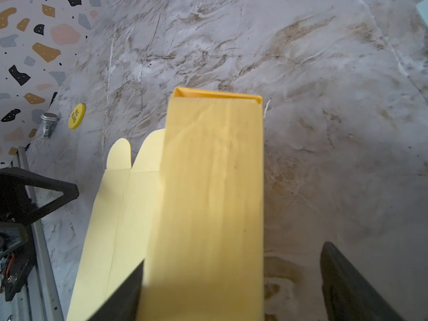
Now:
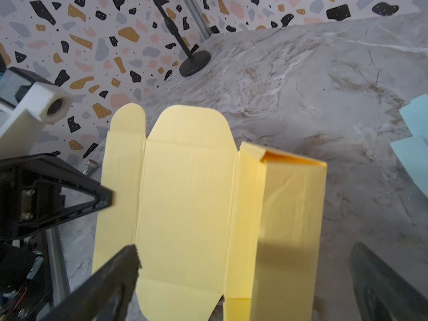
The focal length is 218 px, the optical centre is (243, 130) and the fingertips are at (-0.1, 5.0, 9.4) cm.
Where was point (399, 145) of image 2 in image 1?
out of view
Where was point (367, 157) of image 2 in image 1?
[373, 42]
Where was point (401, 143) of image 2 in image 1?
out of view
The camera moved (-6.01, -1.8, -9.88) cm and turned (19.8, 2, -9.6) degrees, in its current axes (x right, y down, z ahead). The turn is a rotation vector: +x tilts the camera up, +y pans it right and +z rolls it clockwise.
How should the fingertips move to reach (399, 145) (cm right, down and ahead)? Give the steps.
Same point in image 1: out of view, so can't triangulate
Depth by eye: about 24.3 cm
Right of the camera = (x - centre x) * depth / focal length = (399 - 243) * 24.3 / 218 = 17.4 cm
Down from the camera = (y - centre y) * depth / focal length = (145 - 130) * 24.3 / 218 = 1.7 cm
From the fingertips = (right, down, depth) - fingertips = (17.4, 1.7, 24.3) - (-0.1, 5.0, 9.4) = (17.5, -3.3, 14.9) cm
Would the fingertips close on that exact spot? no
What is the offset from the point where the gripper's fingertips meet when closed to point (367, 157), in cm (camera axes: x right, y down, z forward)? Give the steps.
Same point in image 1: (373, 42)
Lens distortion: small, but non-square pixels can throw off triangulation
Depth by eye: about 27.3 cm
Right of the camera: about 15.5 cm
Down from the camera: about 3.2 cm
From the fingertips = (right, down, depth) - fingertips = (15.5, 3.2, 27.3) - (-0.1, 5.0, 9.4) = (15.6, -1.8, 17.9) cm
Would the fingertips close on that exact spot? no
